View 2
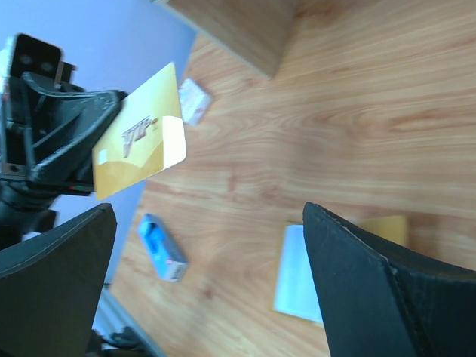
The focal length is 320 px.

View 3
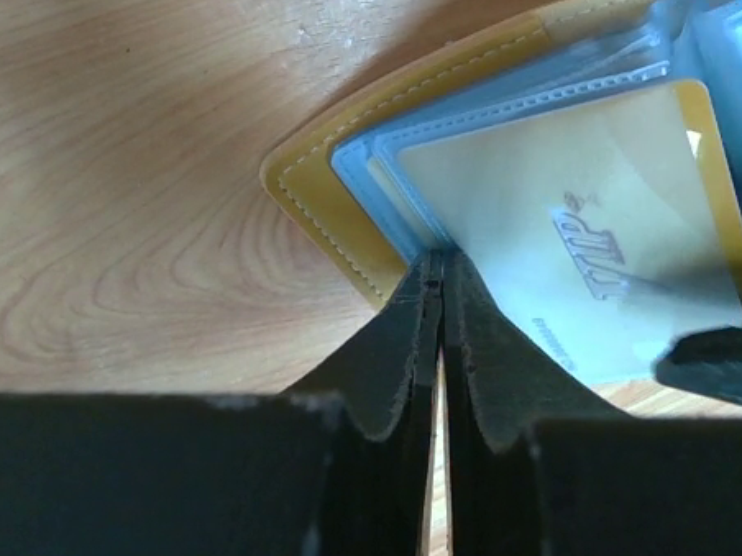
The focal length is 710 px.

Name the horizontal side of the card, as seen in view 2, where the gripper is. right
